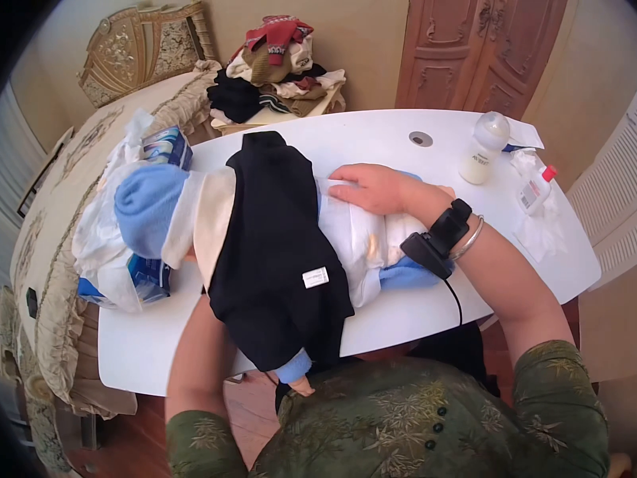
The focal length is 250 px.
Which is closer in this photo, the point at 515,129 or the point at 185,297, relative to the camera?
the point at 185,297

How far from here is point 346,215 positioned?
0.29m

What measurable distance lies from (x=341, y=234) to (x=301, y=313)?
0.328 feet

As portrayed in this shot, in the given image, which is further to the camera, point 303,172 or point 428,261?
point 303,172

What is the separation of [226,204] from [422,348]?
55.0 centimetres

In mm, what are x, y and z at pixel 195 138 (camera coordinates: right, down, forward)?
(-751, -603, 1266)

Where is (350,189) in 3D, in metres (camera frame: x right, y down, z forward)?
(0.041, -0.063, 0.309)

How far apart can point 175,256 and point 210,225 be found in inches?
2.63

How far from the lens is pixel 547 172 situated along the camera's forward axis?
0.30 metres

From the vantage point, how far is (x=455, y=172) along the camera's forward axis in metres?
0.47

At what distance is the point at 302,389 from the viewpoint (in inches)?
10.12

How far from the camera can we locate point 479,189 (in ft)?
1.44

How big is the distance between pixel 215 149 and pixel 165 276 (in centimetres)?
35.2

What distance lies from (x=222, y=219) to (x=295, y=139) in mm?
415

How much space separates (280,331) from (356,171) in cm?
21.6

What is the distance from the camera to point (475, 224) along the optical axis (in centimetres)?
23.4

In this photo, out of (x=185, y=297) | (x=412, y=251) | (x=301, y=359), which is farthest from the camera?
(x=185, y=297)

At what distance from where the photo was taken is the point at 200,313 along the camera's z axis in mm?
281

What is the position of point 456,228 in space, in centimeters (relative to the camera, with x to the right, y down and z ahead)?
(15.0, -1.3, 23.9)

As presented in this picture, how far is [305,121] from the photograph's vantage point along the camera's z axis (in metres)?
0.58

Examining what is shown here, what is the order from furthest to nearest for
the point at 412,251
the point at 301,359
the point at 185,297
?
the point at 185,297
the point at 412,251
the point at 301,359

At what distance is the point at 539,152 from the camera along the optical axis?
3.597 feet
